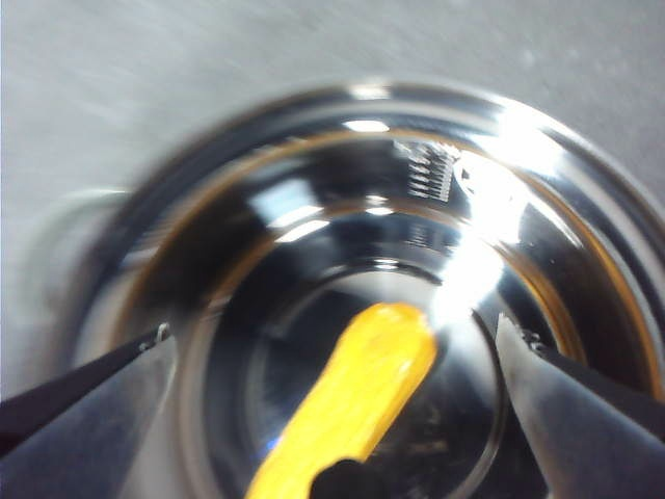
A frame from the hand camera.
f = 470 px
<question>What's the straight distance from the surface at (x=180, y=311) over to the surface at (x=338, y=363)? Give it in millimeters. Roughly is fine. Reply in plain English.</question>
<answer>A string stretched from the surface at (x=180, y=311) to the surface at (x=338, y=363) would measure 76 mm.</answer>
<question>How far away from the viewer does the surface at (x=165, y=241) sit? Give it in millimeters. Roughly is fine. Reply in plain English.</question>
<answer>In this image, the depth of the surface at (x=165, y=241) is roughly 197 mm.</answer>
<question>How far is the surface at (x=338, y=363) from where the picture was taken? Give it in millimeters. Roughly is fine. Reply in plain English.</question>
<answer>The image puts the surface at (x=338, y=363) at a depth of 210 mm.</answer>
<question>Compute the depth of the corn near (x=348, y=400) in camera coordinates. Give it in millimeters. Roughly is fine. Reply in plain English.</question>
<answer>The distance from the camera to the corn near (x=348, y=400) is 200 mm.</answer>
